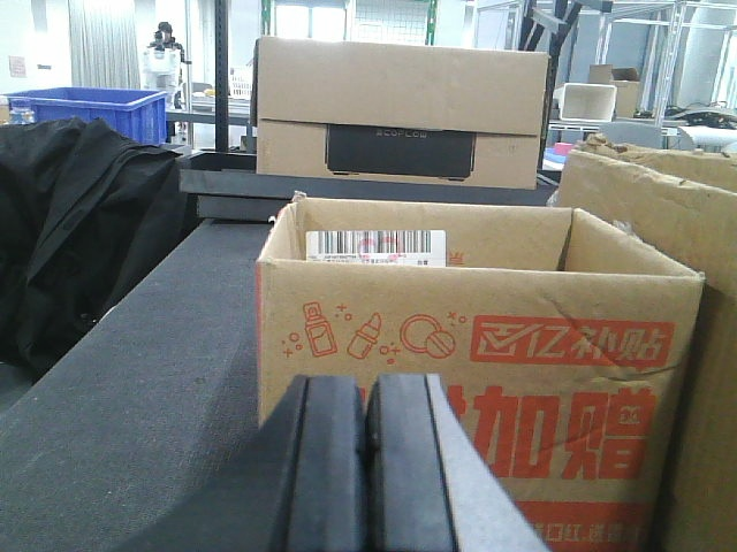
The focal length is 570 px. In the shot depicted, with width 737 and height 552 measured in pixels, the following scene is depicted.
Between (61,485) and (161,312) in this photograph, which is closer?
(61,485)

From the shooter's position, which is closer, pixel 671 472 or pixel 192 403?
pixel 671 472

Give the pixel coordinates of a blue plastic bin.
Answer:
(86,106)

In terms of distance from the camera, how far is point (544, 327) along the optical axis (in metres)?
0.246

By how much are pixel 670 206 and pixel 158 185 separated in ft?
3.042

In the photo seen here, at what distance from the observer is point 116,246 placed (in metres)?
1.076

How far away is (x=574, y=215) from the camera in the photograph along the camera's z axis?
0.382m

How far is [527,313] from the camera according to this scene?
24.5cm

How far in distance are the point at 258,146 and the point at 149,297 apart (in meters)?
0.378

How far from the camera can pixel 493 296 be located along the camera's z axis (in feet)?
0.803

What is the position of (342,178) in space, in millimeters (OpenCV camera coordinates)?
(-21, -114, 904)

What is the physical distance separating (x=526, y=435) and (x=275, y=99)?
2.438 feet

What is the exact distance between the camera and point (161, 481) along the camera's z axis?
0.336 m

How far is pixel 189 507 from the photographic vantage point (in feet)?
0.220

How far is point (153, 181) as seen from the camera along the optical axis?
1.042 meters

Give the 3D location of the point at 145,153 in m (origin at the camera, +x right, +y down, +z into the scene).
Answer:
(-0.396, -0.182, 1.078)

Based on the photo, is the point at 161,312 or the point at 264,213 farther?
the point at 264,213

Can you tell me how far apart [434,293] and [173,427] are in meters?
0.237
